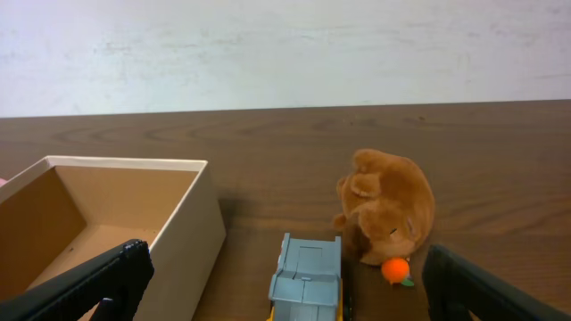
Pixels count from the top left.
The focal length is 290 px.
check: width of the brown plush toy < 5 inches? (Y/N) Y.
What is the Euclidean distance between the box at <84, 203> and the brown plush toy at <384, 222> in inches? The real-world distance between the box at <84, 203> and the brown plush toy at <384, 222> is approximately 12.8 inches.
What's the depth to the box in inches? Along the camera's viewing axis, the box is 13.0 inches out.
